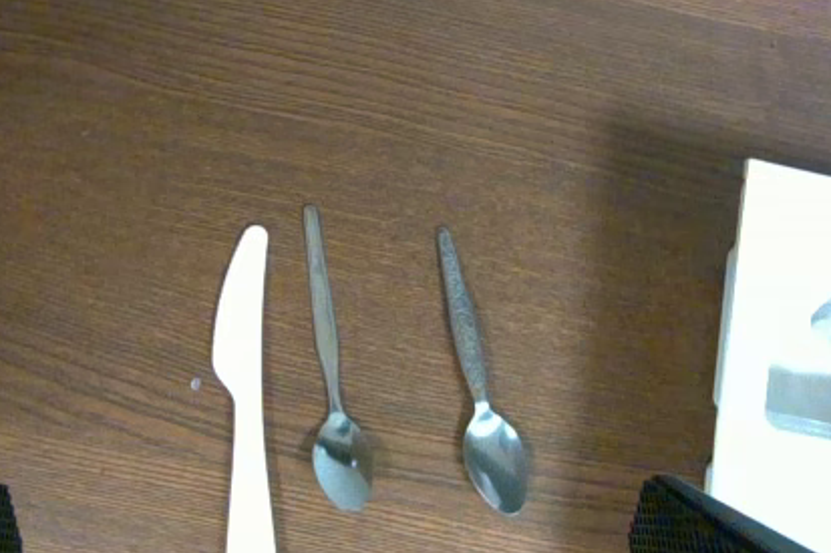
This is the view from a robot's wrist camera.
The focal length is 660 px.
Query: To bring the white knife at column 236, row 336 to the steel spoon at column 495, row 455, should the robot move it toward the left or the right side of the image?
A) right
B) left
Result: A
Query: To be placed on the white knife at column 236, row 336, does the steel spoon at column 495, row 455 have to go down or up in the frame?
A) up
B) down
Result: A
